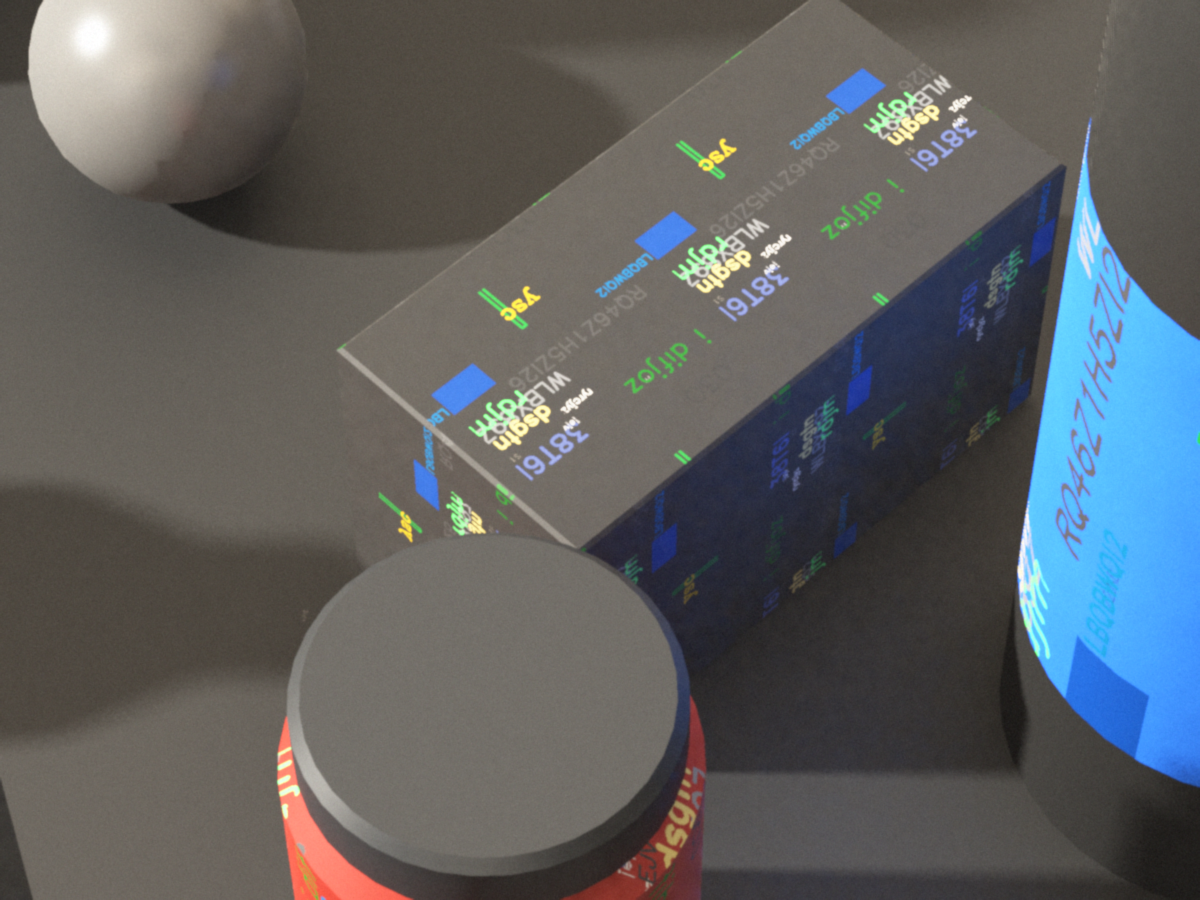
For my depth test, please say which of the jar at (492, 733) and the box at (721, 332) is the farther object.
the box
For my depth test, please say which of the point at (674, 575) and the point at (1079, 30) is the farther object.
the point at (1079, 30)
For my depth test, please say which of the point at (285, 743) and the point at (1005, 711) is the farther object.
the point at (1005, 711)
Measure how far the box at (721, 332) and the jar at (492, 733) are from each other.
about 0.122m
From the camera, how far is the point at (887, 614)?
about 0.695m
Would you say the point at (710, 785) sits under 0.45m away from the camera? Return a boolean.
false
